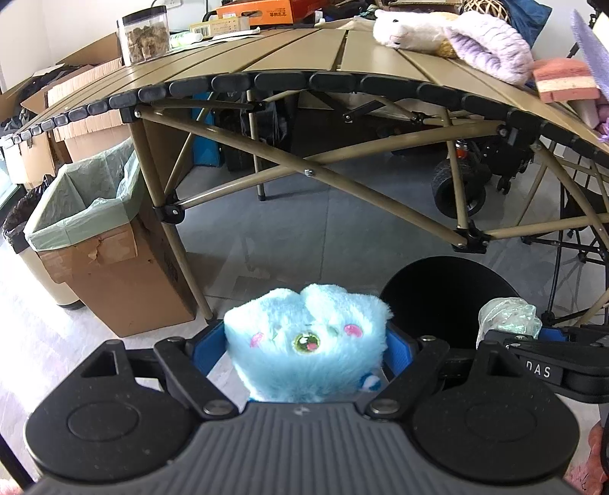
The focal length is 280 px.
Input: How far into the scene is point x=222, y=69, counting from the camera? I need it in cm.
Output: Around 15.1 cm
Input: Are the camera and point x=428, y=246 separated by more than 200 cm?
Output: No
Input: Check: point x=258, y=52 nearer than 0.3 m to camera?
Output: Yes
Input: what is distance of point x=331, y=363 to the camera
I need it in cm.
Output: Around 10.4 cm
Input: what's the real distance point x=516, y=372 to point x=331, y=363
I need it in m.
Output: Around 0.070 m
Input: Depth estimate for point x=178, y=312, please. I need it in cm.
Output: Around 54.0 cm
